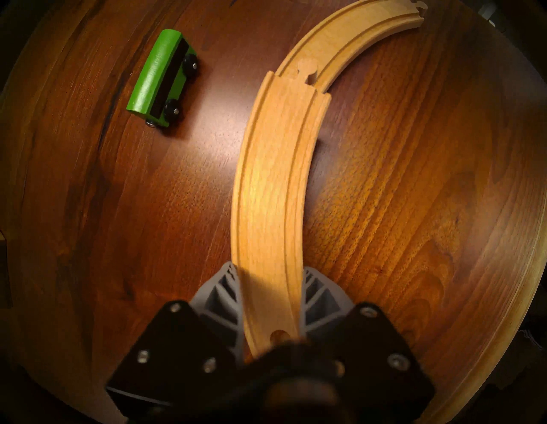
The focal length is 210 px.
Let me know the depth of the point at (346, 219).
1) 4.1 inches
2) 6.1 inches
2
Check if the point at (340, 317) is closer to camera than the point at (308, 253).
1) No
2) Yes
2
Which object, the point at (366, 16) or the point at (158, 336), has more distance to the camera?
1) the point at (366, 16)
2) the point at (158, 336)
1
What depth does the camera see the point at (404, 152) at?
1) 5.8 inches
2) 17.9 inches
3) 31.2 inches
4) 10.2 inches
1
